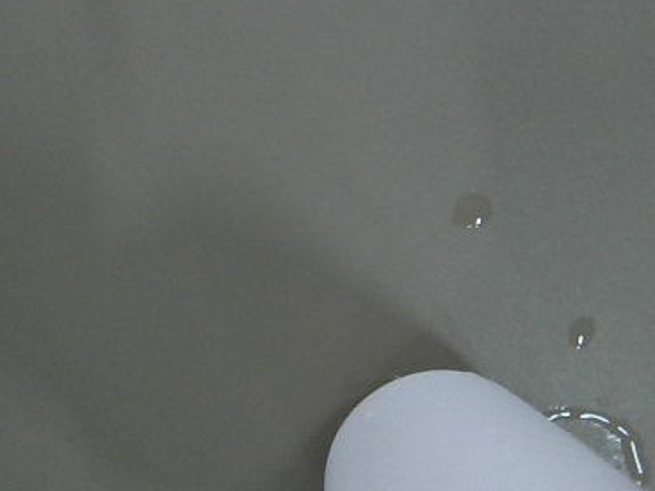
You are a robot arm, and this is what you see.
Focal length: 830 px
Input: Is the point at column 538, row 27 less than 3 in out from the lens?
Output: nope
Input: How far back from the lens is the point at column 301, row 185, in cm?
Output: ~20.9 cm
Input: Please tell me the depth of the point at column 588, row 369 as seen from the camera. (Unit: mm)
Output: ~232 mm
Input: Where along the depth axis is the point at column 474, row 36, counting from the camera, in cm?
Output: ~21.2 cm
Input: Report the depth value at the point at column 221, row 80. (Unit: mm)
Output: ~201 mm
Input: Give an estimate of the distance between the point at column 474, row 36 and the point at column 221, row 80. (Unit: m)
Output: ~0.066 m
